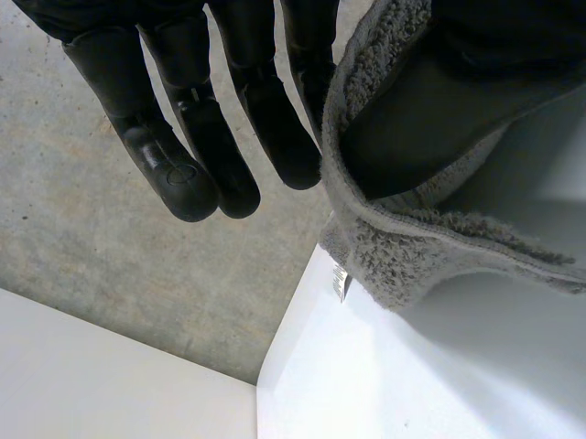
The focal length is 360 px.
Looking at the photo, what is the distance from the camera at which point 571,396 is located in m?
0.125

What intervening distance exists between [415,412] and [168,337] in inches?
20.82

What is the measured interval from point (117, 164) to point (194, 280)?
0.234 m

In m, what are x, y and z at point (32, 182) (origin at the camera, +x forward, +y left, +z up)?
(0.583, 0.428, 0.066)

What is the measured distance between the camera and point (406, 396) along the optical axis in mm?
213

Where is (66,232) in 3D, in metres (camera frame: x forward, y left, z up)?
(0.597, 0.380, -0.017)

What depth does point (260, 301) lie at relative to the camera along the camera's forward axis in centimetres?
64.5

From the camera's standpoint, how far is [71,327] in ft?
1.880

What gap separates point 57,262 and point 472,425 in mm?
650

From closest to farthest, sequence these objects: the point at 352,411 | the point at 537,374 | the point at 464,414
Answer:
1. the point at 537,374
2. the point at 464,414
3. the point at 352,411

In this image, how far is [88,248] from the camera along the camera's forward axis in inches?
23.74

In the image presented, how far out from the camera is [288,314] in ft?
2.021

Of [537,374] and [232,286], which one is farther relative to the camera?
[232,286]

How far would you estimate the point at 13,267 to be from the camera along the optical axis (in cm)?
59.2

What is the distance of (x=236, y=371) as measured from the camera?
0.647 m

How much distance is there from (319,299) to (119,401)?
0.293 meters

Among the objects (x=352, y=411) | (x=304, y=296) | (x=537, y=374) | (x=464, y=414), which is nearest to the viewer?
(x=537, y=374)

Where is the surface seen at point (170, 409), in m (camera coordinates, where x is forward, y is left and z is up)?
(0.490, 0.169, -0.257)

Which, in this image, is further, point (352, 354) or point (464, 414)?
point (352, 354)

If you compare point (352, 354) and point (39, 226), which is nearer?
point (352, 354)

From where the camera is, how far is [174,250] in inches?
24.41

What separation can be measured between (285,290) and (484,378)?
0.498m

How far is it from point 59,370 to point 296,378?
0.317 meters
